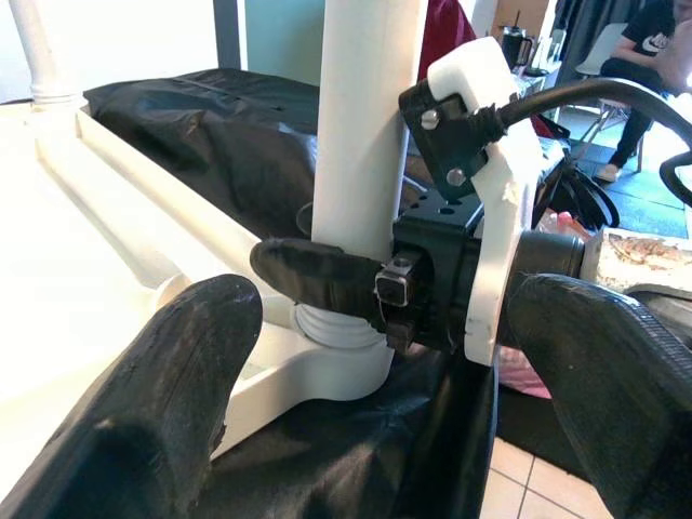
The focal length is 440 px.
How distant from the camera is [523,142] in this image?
152 mm

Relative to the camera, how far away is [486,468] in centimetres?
19.2

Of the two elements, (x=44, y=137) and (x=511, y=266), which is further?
(x=44, y=137)

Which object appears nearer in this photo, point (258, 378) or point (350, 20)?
point (350, 20)

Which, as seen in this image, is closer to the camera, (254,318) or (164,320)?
(164,320)

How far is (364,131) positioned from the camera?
6.19 inches

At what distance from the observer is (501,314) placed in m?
0.155

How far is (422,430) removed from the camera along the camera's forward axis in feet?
0.660

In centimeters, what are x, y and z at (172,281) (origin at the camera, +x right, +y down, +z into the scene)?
(-9.5, 1.2, 23.0)

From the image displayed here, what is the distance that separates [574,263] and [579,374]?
0.274ft

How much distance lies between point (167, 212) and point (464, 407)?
0.239 metres

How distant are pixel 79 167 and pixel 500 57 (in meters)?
0.343

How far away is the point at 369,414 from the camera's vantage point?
8.13 inches

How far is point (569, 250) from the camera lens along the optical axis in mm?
151

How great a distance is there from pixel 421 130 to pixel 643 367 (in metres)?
0.102

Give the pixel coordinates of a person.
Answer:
(653, 44)

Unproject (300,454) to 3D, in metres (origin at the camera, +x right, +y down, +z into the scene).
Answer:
(-0.022, 0.083, 0.185)

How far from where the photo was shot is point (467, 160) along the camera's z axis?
14.0 centimetres
